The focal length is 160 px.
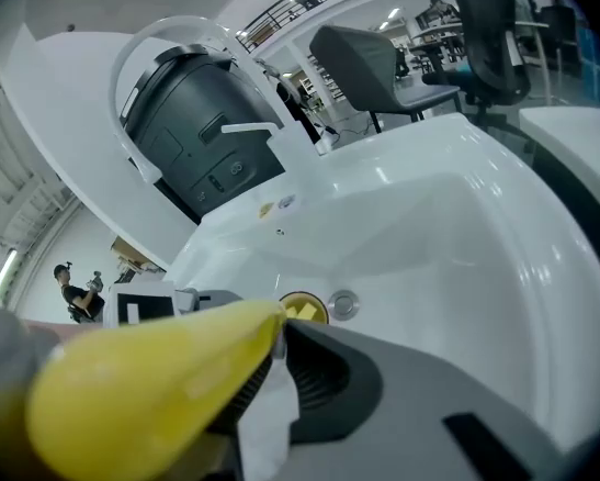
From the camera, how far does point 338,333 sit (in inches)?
3.09

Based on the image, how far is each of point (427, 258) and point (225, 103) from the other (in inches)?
26.73

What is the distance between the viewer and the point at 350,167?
0.252 meters

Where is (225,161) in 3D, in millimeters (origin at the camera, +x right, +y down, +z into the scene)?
(-272, -293, 542)

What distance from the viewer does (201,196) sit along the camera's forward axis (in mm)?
640

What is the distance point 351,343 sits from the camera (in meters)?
0.069

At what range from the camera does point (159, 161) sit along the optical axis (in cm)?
51.1

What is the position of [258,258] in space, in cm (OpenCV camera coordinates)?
(-9.7, 4.3, 37.7)

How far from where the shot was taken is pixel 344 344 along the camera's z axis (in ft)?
0.224

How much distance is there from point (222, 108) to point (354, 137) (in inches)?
71.82

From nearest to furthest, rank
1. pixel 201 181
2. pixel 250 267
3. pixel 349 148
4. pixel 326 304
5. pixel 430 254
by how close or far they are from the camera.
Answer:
pixel 430 254 → pixel 349 148 → pixel 326 304 → pixel 250 267 → pixel 201 181

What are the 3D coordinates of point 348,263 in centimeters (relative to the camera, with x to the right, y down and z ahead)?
(9.1, 4.2, 30.9)

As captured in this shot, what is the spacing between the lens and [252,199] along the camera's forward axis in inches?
15.08

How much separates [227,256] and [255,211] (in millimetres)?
145

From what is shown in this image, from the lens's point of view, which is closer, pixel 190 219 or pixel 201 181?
pixel 201 181

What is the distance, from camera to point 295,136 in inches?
7.83

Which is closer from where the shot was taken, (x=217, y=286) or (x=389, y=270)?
(x=389, y=270)

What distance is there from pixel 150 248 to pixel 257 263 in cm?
53.1

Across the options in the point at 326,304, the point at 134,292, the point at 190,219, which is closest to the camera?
the point at 134,292

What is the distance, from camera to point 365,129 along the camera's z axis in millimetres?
1765

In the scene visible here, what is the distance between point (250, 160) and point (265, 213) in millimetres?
343

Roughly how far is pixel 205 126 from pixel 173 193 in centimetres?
39.7

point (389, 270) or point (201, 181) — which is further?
point (201, 181)
